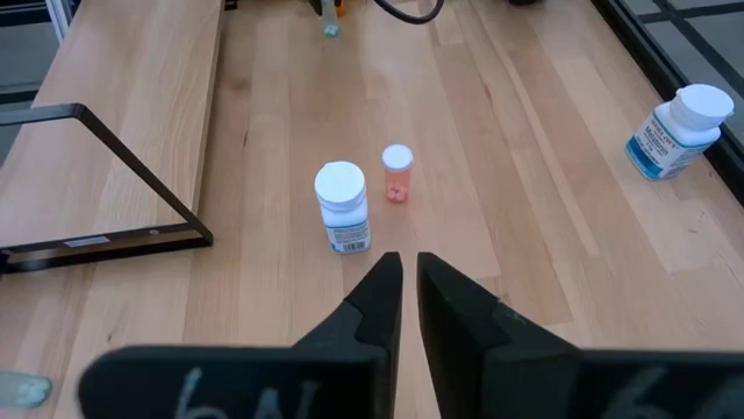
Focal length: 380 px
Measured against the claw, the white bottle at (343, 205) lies left.
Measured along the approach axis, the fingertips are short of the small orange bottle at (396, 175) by 23 cm.
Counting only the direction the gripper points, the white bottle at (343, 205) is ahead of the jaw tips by 17 cm.
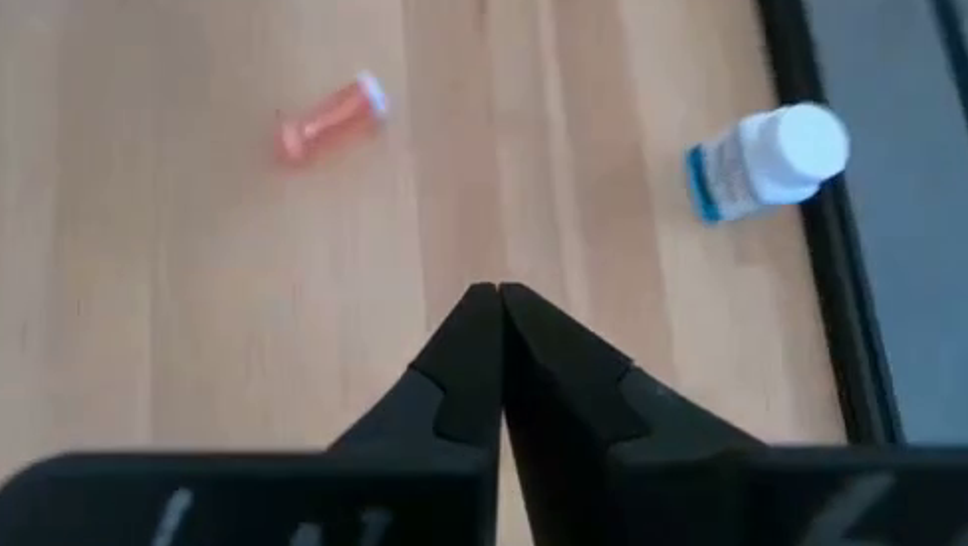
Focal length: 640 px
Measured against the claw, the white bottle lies right.
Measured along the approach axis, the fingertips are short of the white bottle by 22 cm.
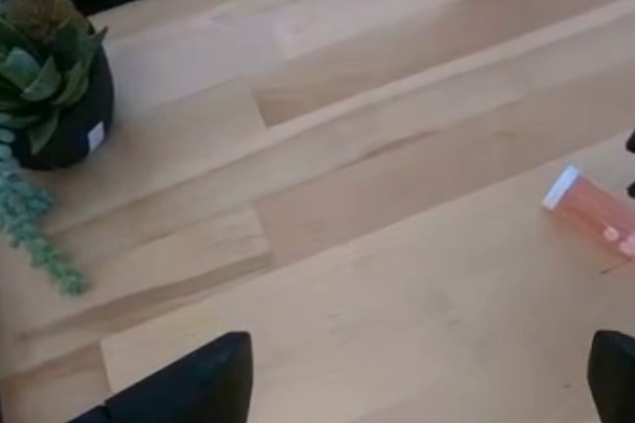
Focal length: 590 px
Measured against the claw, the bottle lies right.
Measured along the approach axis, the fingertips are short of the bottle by 23 cm.
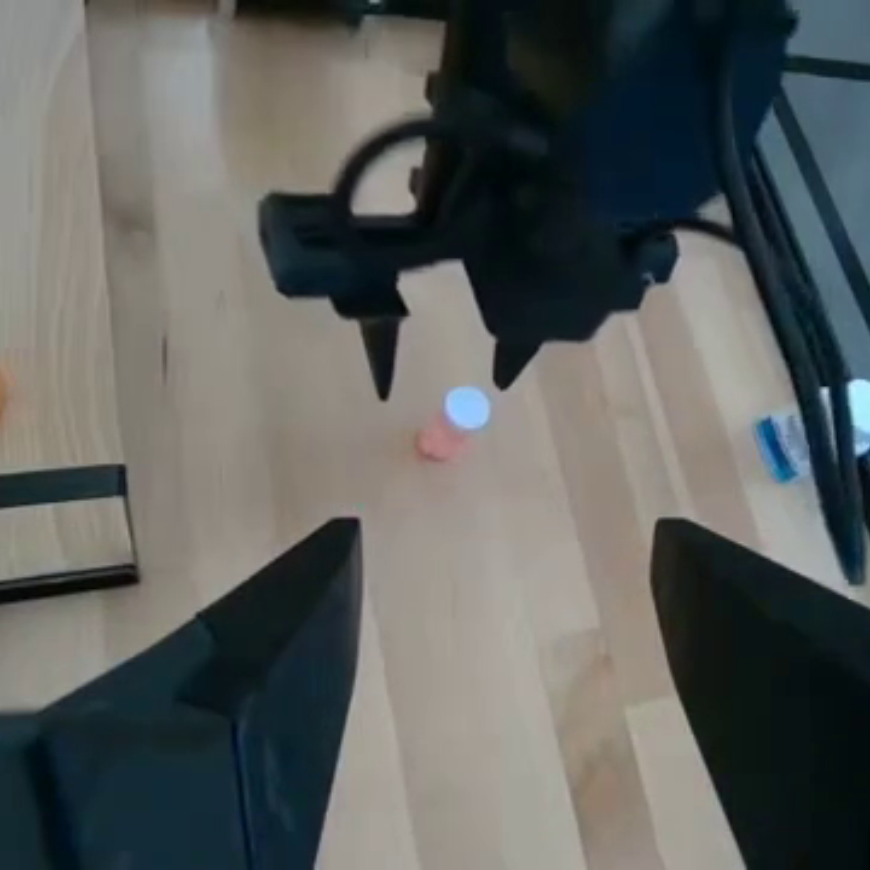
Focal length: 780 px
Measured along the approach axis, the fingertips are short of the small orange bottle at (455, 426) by 31 cm.
